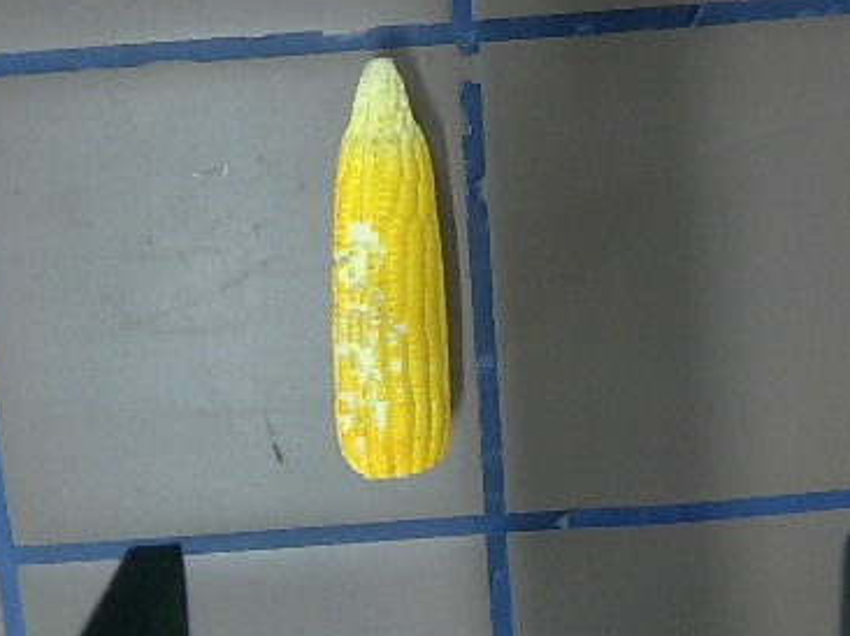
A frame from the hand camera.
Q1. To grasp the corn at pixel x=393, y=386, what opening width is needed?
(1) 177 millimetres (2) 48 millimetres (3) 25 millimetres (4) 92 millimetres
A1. 2

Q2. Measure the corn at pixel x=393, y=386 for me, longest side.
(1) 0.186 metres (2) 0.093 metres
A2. 1

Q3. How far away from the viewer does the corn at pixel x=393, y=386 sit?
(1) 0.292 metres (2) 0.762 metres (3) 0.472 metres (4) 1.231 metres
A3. 3

